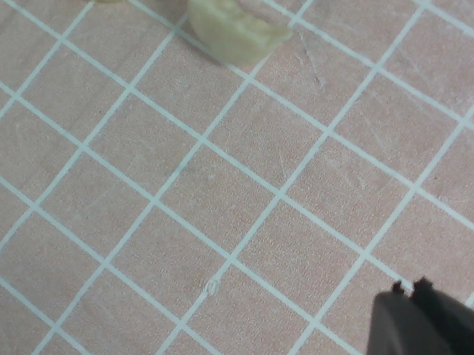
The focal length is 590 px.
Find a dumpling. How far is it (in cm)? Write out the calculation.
Location: (241, 38)
Opposite edges: (213, 53), (239, 6)
Size in the image = √((239 - 213)² + (53 - 6)²) = 54 px
Real size ≈ 2.8 cm
Depth = focal length · real size / size in the image = 590 · 2.8 / 54 = 30.6 cm
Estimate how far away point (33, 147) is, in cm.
31.8
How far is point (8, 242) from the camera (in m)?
0.309
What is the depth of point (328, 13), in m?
0.311
